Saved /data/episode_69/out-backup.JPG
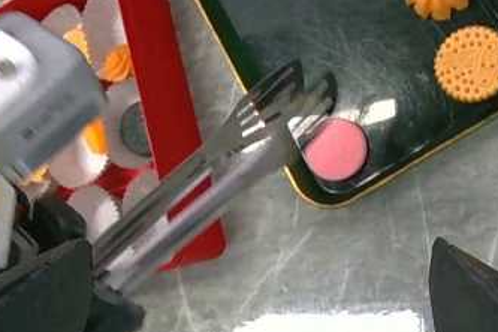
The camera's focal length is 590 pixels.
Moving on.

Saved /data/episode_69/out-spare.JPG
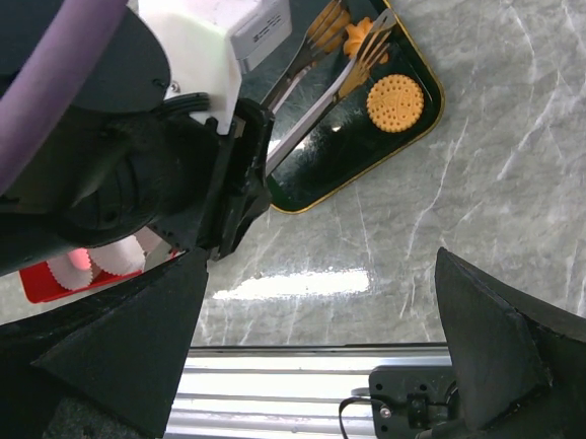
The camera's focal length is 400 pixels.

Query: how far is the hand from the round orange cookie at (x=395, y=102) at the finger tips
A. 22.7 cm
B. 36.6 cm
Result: A. 22.7 cm
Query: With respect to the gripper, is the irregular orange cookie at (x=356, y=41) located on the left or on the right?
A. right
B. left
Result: A. right
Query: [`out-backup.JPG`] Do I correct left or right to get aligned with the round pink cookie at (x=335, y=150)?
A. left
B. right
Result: B. right
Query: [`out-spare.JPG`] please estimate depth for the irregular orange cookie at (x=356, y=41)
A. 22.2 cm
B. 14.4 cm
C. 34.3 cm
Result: C. 34.3 cm
